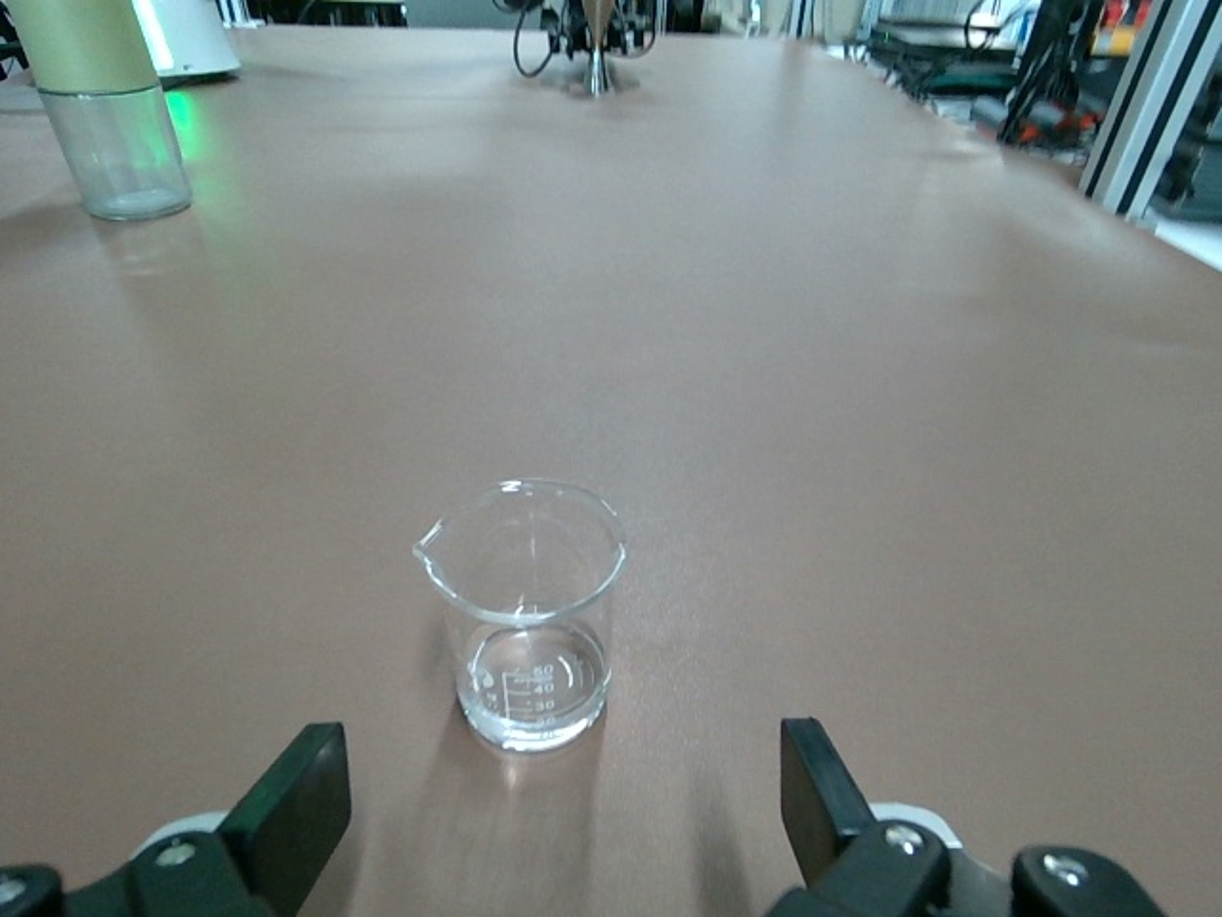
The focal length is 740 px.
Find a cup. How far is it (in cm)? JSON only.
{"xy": [524, 562], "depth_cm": 22.7}
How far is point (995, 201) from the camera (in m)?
0.65
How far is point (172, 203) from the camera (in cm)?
54.3
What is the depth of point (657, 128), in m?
0.84
